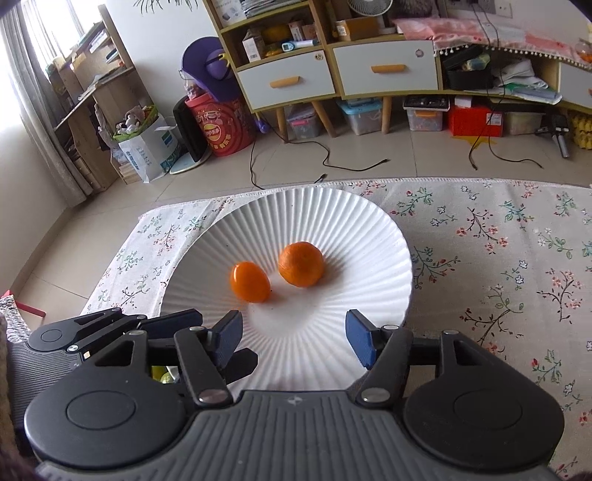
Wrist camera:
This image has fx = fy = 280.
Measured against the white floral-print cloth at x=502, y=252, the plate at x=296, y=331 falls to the left in the image.
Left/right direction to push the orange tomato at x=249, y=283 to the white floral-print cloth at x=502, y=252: right.
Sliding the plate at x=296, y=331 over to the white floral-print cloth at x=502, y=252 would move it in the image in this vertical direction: up.
